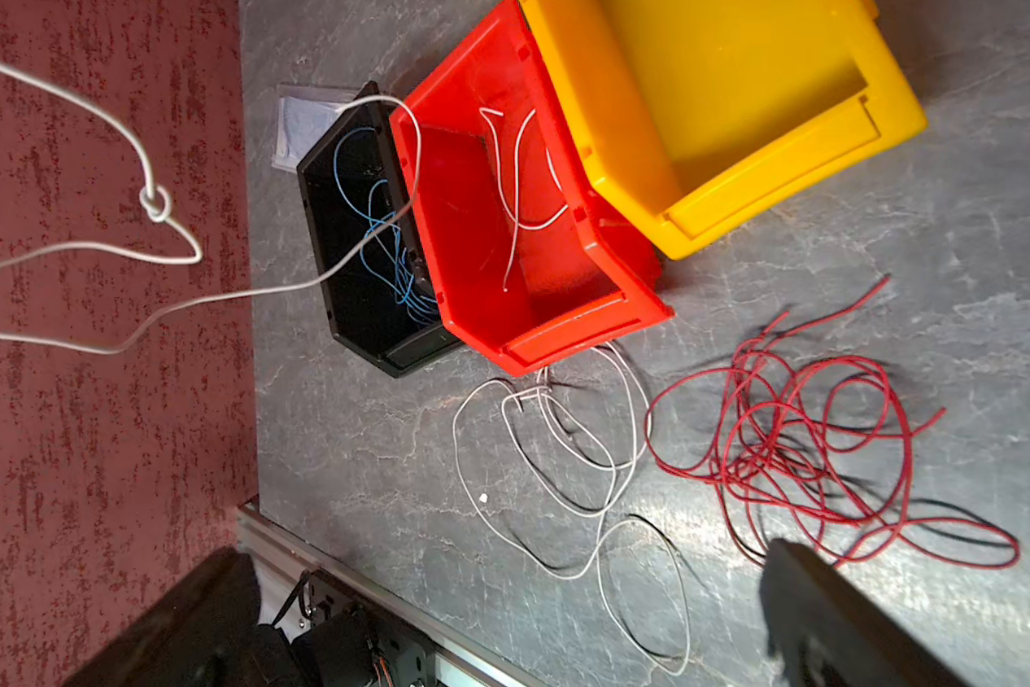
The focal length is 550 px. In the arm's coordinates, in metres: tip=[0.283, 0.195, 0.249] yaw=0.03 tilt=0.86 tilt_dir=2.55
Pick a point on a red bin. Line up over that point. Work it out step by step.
Red bin: at (584, 309)
Going straight down, the gripper lands at: (841, 379)
Offset right in the picture ~ -0.117 m
Offset up in the picture ~ 0.028 m
Picture right, in the arm's axes = (cos(yaw), sin(yaw)) = (cos(0.03), sin(0.03)) = (1.000, 0.030)
Picture up, in the arm's axes = (-sin(yaw), cos(yaw)) = (-0.030, 1.000)
Move = offset right * picture right + offset up * picture up = -0.117 * (1.000, 0.030) + 0.028 * (-0.030, 1.000) = (-0.118, 0.024) m
Target = tip + move = (0.283, 0.195) + (-0.118, 0.024) = (0.165, 0.219) m
Length of the move = sqrt((-0.118)**2 + 0.024**2) = 0.120 m
Lined up to begin with (within 0.02 m)? 0.120 >= 0.02, so no
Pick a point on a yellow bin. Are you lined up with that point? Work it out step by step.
Yellow bin: at (731, 85)
Going straight down, the gripper lands at: (841, 379)
Offset right in the picture ~ -0.051 m
Offset up in the picture ~ 0.141 m
Picture right, in the arm's axes = (cos(yaw), sin(yaw)) = (cos(0.03), sin(0.03)) = (1.000, 0.030)
Picture up, in the arm's axes = (-sin(yaw), cos(yaw)) = (-0.030, 1.000)
Move = offset right * picture right + offset up * picture up = -0.051 * (1.000, 0.030) + 0.141 * (-0.030, 1.000) = (-0.055, 0.139) m
Target = tip + move = (0.283, 0.195) + (-0.055, 0.139) = (0.228, 0.334) m
Length of the move = sqrt((-0.055)**2 + 0.139**2) = 0.149 m
Lined up (within 0.02 m)? 0.149 >= 0.02, so no
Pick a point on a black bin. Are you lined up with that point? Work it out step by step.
Black bin: at (373, 323)
Going straight down, the gripper lands at: (841, 379)
Offset right in the picture ~ -0.320 m
Offset up in the picture ~ 0.005 m
Picture right, in the arm's axes = (cos(yaw), sin(yaw)) = (cos(0.03), sin(0.03)) = (1.000, 0.030)
Picture up, in the arm's axes = (-sin(yaw), cos(yaw)) = (-0.030, 1.000)
Move = offset right * picture right + offset up * picture up = -0.320 * (1.000, 0.030) + 0.005 * (-0.030, 1.000) = (-0.320, -0.005) m
Target = tip + move = (0.283, 0.195) + (-0.320, -0.005) = (-0.037, 0.190) m
Length of the move = sqrt((-0.320)**2 + (-0.005)**2) = 0.320 m
Lined up (within 0.02 m)? 0.320 >= 0.02, so no
